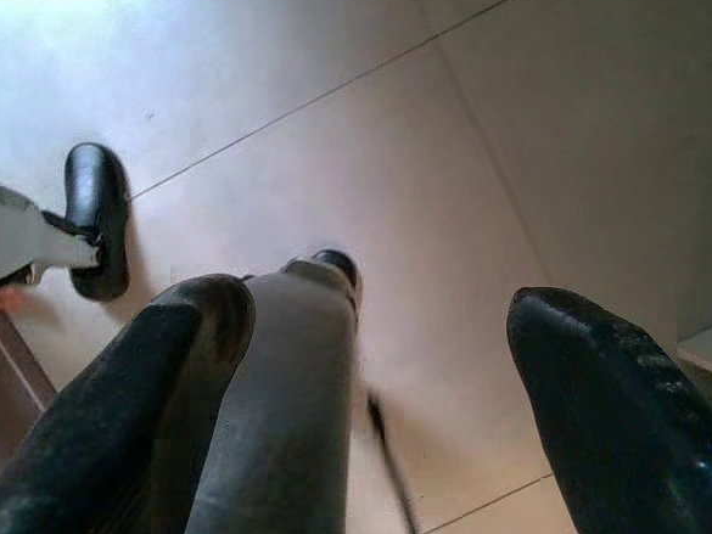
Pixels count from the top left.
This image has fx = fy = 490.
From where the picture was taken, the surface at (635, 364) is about 6.6 cm away.
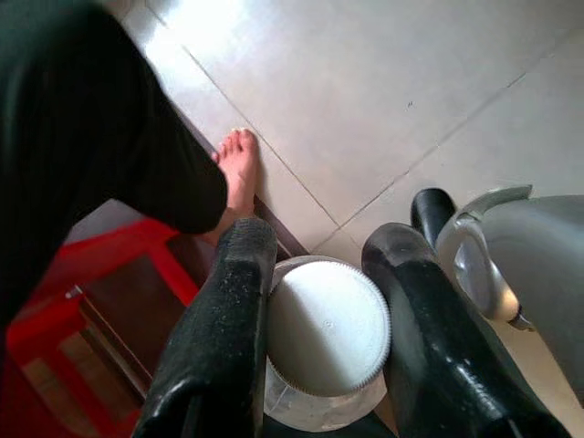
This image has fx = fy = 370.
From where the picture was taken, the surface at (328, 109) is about 63.5 cm away.
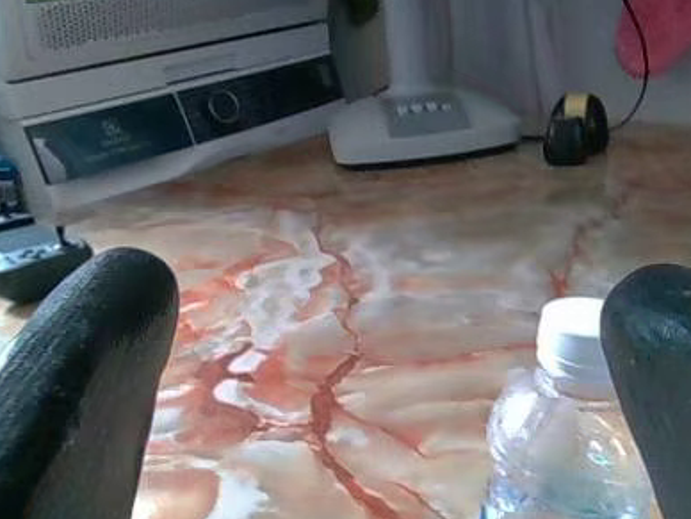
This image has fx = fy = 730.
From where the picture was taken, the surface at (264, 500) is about 34.7 cm away.
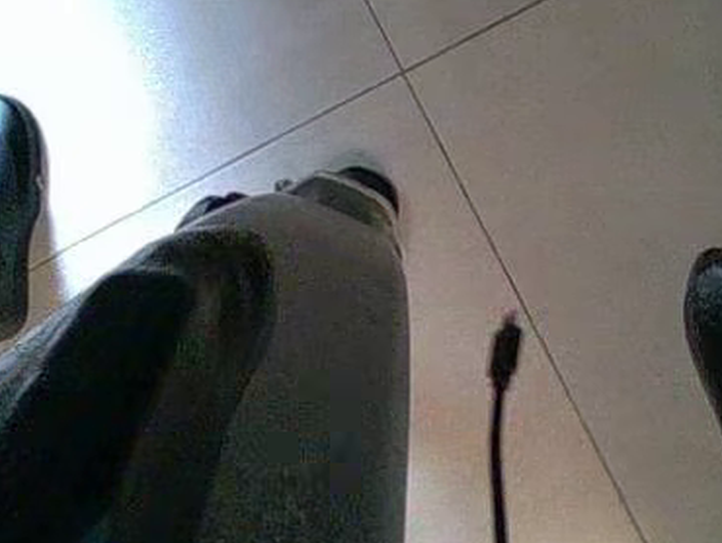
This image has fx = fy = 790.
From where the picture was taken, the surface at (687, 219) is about 59.8 cm away.
